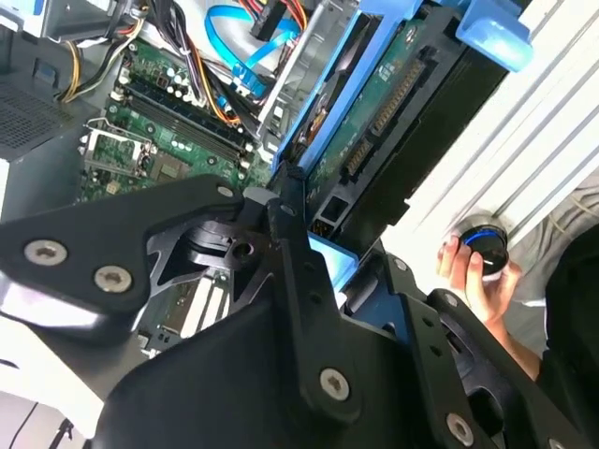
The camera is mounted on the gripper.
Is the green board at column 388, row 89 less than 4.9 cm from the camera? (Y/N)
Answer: N
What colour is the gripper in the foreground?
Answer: The gripper is black.
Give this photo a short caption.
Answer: Robot gripper over an open computer
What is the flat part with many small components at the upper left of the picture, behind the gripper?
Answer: It is a computer circuit board.
